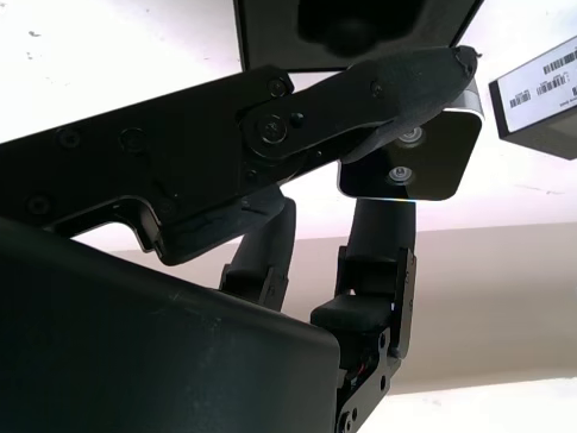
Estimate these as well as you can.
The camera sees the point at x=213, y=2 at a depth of 0.212 m.
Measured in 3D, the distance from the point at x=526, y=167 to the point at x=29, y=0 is 0.434 m.
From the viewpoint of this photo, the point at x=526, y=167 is 0.457 m away.
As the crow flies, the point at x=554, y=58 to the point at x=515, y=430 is 0.764 m.
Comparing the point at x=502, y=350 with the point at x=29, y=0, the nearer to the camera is the point at x=29, y=0.
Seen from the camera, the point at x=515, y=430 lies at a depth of 0.805 m.
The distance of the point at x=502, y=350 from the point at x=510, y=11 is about 0.909 m.
